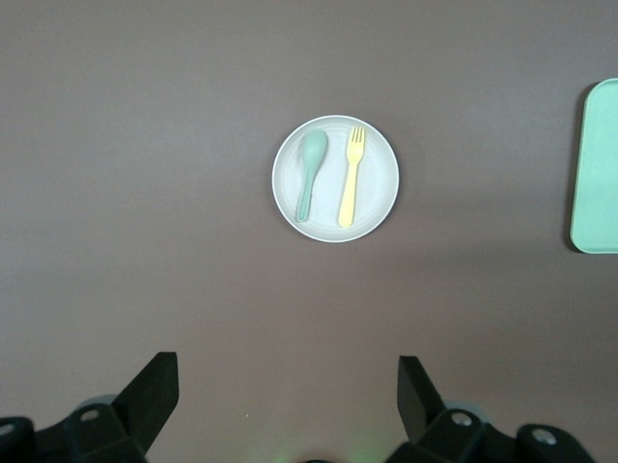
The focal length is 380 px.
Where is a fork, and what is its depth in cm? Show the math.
Position in the image: (354, 151)
Edge pixels: (344, 227), (358, 126)
Span in pixels = √((358 - 344)² + (227 - 126)²) = 102 px
Actual span ≈ 16.2 cm
Depth = focal length × actual span / span in pixels = 380 × 16.2 / 102 = 60.4 cm
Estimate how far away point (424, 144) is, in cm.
59.3
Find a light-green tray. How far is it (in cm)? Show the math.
Position in the image: (595, 204)
Edge pixels: (594, 87), (594, 253)
Span in pixels = 253 - 87 = 166 px
Actual span ≈ 25.6 cm
Depth = focal length × actual span / span in pixels = 380 × 25.6 / 166 = 58.6 cm
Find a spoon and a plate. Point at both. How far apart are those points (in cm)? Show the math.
Spoon: at (314, 144), depth ≈ 59.5 cm
Plate: at (379, 171), depth ≈ 60.3 cm
Difference across the image ≈ 11.2 cm
Depth difference = 60.3 - 59.5 = 0.8 cm
Distance = √(difference across the image² + depth difference²) = √(11.2² + 0.8²) = 11.2 cm
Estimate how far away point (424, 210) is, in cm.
61.1
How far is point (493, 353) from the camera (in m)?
0.646
